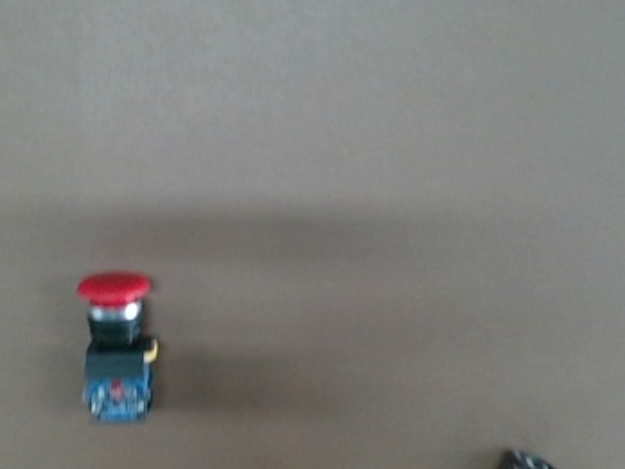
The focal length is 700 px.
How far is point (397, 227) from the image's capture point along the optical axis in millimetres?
396

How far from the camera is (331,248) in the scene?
393 mm

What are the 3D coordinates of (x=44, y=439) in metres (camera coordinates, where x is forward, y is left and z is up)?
(0.391, 0.159, -0.122)

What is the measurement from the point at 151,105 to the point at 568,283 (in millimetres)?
254

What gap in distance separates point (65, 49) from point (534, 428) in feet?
1.132

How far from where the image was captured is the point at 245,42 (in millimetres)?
369

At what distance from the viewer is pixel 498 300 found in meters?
0.411

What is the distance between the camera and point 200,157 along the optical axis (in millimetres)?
376

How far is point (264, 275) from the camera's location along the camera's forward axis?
0.391 metres

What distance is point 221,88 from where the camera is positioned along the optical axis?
0.371 metres

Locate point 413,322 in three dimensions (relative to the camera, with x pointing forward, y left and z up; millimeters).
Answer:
(407, -57, -51)

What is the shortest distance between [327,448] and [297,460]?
20 millimetres

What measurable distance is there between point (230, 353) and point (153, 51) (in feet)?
0.563

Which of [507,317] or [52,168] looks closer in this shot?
[52,168]

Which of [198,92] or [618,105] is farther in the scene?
[618,105]

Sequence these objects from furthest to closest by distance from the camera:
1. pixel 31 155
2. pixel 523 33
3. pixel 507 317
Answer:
pixel 507 317, pixel 523 33, pixel 31 155

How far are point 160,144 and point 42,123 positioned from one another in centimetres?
6.4

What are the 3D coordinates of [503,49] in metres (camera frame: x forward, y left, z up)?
(0.387, -0.099, 0.097)

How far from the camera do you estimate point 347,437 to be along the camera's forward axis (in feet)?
1.358

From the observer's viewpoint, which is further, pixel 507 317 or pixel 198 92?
pixel 507 317

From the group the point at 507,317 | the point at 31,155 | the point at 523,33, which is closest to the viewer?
the point at 31,155

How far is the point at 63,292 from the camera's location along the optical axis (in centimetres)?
37.8

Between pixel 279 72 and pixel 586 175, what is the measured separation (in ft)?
0.585
